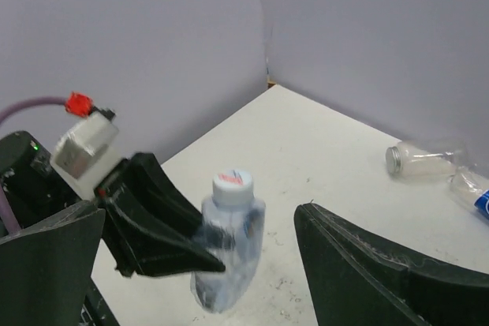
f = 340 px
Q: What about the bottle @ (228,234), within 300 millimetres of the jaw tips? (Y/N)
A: Y
